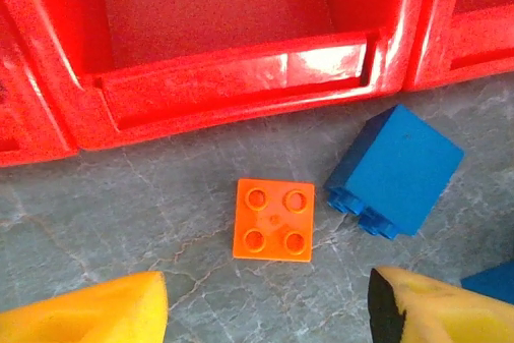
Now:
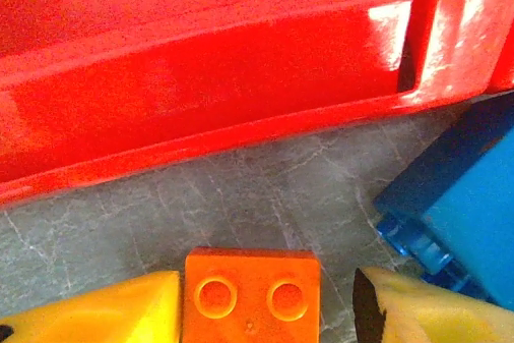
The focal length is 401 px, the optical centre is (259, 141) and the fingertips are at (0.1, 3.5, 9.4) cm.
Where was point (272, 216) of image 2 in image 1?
[286, 162]
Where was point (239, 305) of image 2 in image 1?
[269, 204]
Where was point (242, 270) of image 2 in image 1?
[271, 186]
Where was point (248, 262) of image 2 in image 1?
[275, 183]
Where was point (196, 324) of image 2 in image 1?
[246, 213]
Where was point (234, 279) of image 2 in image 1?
[267, 189]
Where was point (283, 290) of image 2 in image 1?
[294, 196]
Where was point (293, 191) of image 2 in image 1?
[298, 149]
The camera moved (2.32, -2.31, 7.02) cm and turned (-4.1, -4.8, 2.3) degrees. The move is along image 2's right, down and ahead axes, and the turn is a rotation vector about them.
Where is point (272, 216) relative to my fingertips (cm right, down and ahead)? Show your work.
Match in image 1: (286, 162)
Lens distortion: small
With the camera's turn undone = (286, 162) rotated by (4.1, 4.8, -2.3) degrees = (320, 132)
Parallax in y = 132 - 216 = -84 px
Pixels from centre = 132 - 141 = -9 px
Depth = (focal length * move down - pixels from centre * move ahead) / parallax = (401 * (-2.31) - (-9) * 7.02) / (-84) = (-926.31 - (-63.18)) / (-84) = -863.13 / (-84) = 10.3 cm
Right of the camera = (x - centre x) * depth / focal length = (272 - 259) * 10.3 / 401 = 0.3 cm
Down from the camera = (y - centre y) * depth / focal length = (216 - 141) * 10.3 / 401 = 1.9 cm
From the fingertips = (right, down, depth) - fingertips = (0.3, 1.9, 10.3) - (0.1, 3.5, 9.4) = (0.2, -1.6, 0.9) cm
Is that point where the fingertips would close? no
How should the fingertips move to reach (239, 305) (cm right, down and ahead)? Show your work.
Match in image 1: (269, 204)
Lens distortion: small
With the camera's turn undone = (269, 204) rotated by (4.1, 4.8, -2.3) degrees = (304, 174)
Parallax in y = 174 - 305 = -131 px
Pixels from centre = 174 - 141 = 33 px
Depth = (focal length * move down - pixels from centre * move ahead) / parallax = (401 * (-2.31) - 33 * 7.02) / (-131) = (-926.31 - 231.66) / (-131) = -1157.97 / (-131) = 8.8 cm
Right of the camera = (x - centre x) * depth / focal length = (239 - 259) * 8.8 / 401 = -0.4 cm
Down from the camera = (y - centre y) * depth / focal length = (305 - 141) * 8.8 / 401 = 3.6 cm
From the fingertips = (right, down, depth) - fingertips = (-0.4, 3.6, 8.8) - (0.1, 3.5, 9.4) = (-0.5, 0.1, -0.6) cm
Is that point where the fingertips would close? yes
